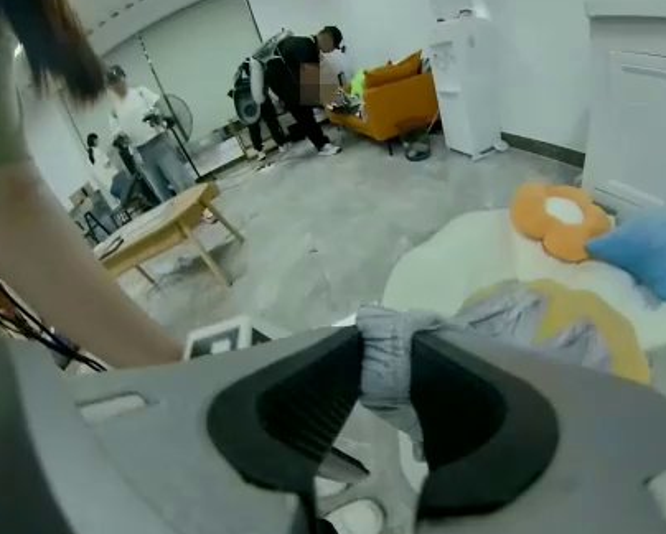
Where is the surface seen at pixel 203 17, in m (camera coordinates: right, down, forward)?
(-2.084, -3.328, 2.357)

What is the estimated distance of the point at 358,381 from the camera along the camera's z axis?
0.376ft

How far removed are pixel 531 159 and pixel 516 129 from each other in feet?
0.75

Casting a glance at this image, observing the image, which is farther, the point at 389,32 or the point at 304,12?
the point at 304,12

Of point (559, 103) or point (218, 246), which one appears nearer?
point (559, 103)

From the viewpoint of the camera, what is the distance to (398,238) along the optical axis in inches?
43.71

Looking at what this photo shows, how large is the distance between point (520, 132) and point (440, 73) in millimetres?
633

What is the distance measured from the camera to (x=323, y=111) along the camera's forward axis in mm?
2947

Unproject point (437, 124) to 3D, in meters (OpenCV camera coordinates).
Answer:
(0.838, -1.153, 1.694)

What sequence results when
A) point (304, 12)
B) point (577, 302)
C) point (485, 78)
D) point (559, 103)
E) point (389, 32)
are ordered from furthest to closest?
1. point (304, 12)
2. point (389, 32)
3. point (485, 78)
4. point (559, 103)
5. point (577, 302)

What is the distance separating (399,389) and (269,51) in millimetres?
2741

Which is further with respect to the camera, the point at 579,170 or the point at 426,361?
the point at 579,170

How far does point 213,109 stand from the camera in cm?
318.0

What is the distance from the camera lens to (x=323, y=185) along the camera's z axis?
1.85 meters

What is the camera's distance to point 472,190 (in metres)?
1.12

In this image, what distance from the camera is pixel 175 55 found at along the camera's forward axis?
101.52 inches

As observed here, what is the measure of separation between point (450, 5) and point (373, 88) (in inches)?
30.18

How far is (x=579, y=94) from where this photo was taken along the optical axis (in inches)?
24.43

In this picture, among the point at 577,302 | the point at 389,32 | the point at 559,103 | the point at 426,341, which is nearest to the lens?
the point at 426,341

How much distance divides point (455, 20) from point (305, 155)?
6.668 feet

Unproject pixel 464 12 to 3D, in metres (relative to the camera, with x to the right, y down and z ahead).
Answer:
(0.664, -1.363, 0.783)

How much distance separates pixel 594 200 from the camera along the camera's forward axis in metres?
0.54

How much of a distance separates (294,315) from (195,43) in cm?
405.4
